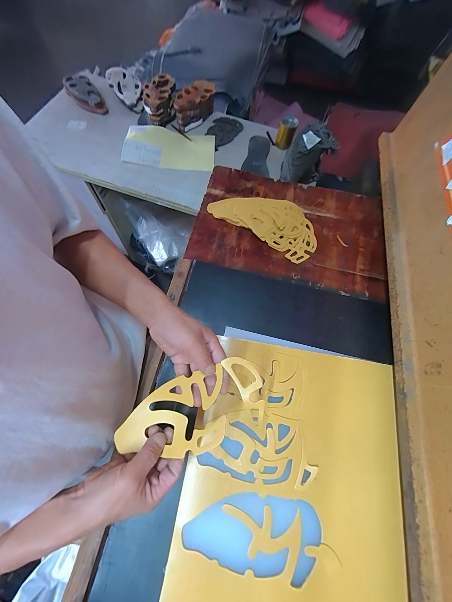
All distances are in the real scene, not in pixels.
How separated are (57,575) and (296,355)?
0.92 meters

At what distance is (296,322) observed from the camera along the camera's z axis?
1.772ft

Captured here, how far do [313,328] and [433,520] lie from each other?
13.72 inches

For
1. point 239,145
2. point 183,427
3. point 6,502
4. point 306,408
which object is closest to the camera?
point 6,502

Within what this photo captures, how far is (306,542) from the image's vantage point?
1.213 feet

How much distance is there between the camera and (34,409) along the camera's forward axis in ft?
0.73

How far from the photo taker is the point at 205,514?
1.227ft

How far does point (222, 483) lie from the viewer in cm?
39.1

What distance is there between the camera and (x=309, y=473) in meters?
0.40

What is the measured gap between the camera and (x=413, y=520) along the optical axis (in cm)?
35.7

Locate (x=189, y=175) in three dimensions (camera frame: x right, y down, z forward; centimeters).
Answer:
(-14.2, -48.6, 88.3)

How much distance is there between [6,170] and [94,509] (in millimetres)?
366

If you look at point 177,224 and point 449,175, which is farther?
point 177,224

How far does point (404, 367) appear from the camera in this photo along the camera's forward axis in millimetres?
441

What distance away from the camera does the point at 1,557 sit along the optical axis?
0.23m

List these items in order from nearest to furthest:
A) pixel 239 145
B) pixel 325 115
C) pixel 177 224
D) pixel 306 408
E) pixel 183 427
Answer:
pixel 183 427 < pixel 306 408 < pixel 239 145 < pixel 177 224 < pixel 325 115

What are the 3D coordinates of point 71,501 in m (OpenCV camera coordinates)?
(-0.185, 0.240, 0.272)

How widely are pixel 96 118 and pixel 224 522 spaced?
1.45 m

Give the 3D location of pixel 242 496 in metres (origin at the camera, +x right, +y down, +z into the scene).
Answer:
(0.029, 0.332, 0.386)

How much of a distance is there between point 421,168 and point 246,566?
2.825 ft

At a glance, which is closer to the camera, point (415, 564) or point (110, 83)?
point (415, 564)

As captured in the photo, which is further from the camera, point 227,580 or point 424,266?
point 424,266

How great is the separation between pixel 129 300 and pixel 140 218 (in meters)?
0.95
